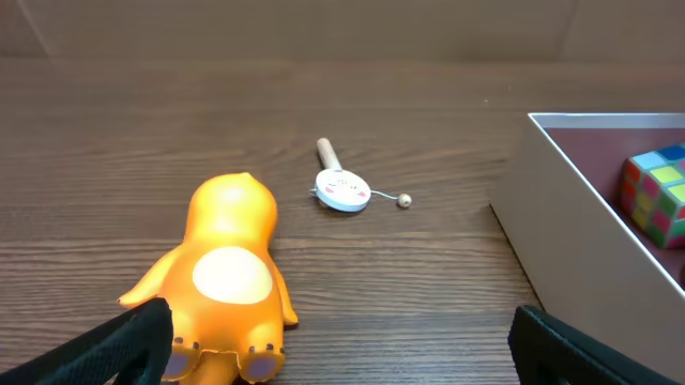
Suppose both were swapped for identical balls at the same spots. Which ball would appear larger, the wooden handle or the orange toy? Answer: The orange toy.
Suppose someone nudged the orange toy farther from the gripper. In the camera's view, would it shift left or right? Answer: Left.
Which way, right or left in the camera view, would the wooden handle need to slide to close the horizontal gap with the small pastel puzzle cube at (653, 188)? Answer: Right.
If the orange toy and the small pastel puzzle cube at (653, 188) were packed into a tray keeping their left-to-right order from the photo, which end would the orange toy go in, right or left? Answer: Left.
If a flash went off at the camera, which object would its light reach first, the orange toy or the small pastel puzzle cube at (653, 188)? Answer: The orange toy.
